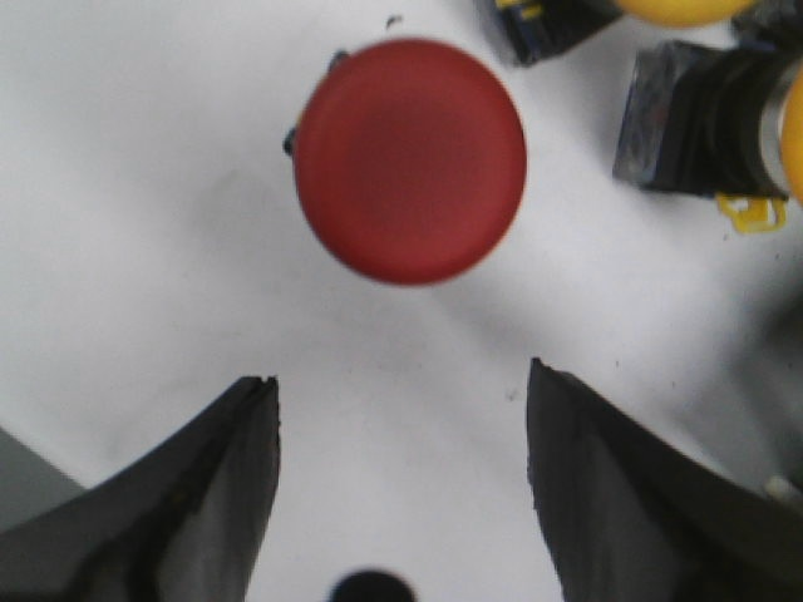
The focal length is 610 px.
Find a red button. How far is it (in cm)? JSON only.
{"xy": [410, 151], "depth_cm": 9.7}
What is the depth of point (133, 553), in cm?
6.3
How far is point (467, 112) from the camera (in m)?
0.10
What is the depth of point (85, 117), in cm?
16.0
